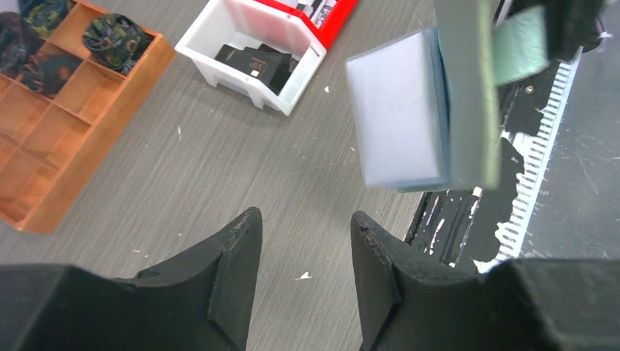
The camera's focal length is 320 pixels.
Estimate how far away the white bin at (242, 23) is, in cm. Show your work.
Actual size ≈ 18.7 cm
Edges: (194, 22), (311, 78)
Size in pixels = √((311 - 194)² + (78 - 22)²) = 130 px
Depth = focal length × actual size / size in pixels = 320 × 18.7 / 130 = 46.0 cm
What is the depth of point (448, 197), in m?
0.430
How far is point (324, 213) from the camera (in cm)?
44.1
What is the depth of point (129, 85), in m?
0.480
